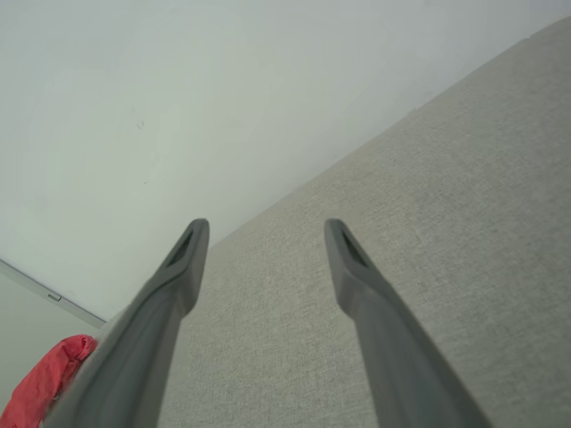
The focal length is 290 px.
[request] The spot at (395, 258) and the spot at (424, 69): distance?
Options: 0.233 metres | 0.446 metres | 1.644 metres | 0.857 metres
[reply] 0.446 metres
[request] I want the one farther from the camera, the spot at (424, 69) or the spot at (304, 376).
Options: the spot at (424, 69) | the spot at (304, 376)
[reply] the spot at (424, 69)
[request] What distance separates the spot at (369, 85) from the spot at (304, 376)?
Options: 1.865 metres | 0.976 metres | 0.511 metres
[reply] 0.511 metres
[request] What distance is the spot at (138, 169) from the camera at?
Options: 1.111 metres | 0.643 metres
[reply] 0.643 metres
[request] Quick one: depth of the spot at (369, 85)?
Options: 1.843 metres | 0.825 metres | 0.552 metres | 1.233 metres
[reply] 0.552 metres
